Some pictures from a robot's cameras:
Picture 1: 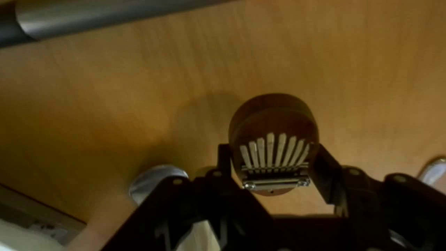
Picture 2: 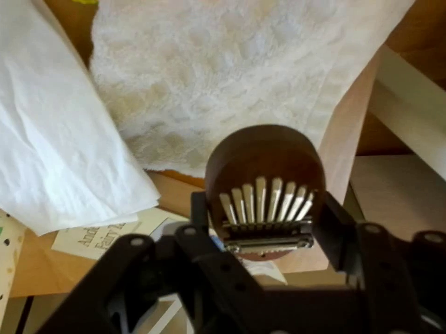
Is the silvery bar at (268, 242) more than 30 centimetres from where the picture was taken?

No

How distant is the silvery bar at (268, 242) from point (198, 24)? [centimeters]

11.5 centimetres

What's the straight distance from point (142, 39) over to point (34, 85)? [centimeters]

8.0 centimetres

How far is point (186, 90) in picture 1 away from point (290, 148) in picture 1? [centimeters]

7.6 centimetres

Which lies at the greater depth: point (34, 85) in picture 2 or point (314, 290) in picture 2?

Point (34, 85) in picture 2

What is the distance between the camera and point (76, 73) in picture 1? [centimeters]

15.2 centimetres

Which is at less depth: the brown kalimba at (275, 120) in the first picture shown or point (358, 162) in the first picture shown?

The brown kalimba at (275, 120) in the first picture shown

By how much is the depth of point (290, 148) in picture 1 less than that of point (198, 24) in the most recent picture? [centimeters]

3.8 centimetres

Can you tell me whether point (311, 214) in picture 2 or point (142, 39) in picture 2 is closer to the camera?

Point (311, 214) in picture 2

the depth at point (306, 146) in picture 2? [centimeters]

13.8 centimetres

